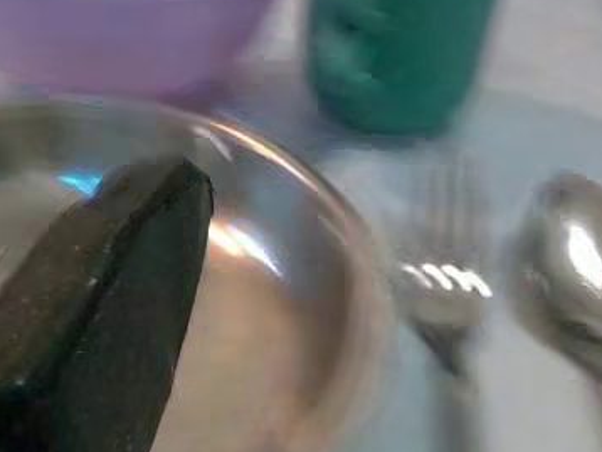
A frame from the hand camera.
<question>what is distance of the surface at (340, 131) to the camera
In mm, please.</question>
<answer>262 mm</answer>
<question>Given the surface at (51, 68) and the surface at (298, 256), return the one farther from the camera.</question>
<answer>the surface at (51, 68)</answer>
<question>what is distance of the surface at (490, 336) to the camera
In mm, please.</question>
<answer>179 mm</answer>
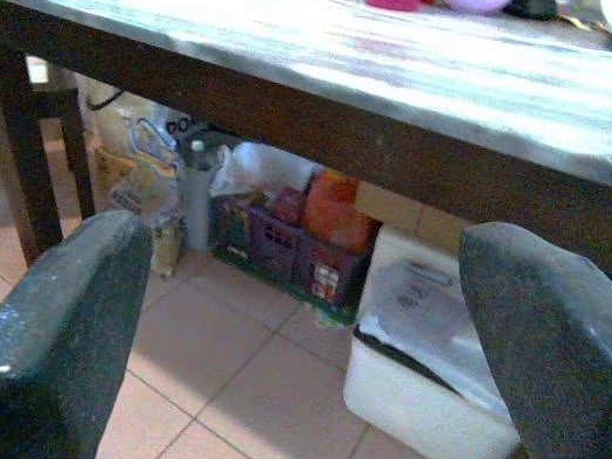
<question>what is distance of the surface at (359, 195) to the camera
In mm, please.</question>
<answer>959 mm</answer>
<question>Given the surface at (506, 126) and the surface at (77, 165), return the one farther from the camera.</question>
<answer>the surface at (77, 165)</answer>
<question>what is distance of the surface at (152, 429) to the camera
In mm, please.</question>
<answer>846 mm</answer>
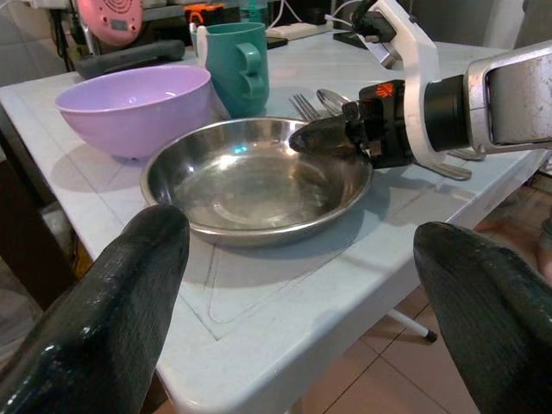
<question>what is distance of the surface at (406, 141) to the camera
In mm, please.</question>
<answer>237 mm</answer>
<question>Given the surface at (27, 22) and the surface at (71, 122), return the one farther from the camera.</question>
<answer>the surface at (27, 22)</answer>
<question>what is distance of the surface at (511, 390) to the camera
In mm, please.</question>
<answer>63 mm</answer>
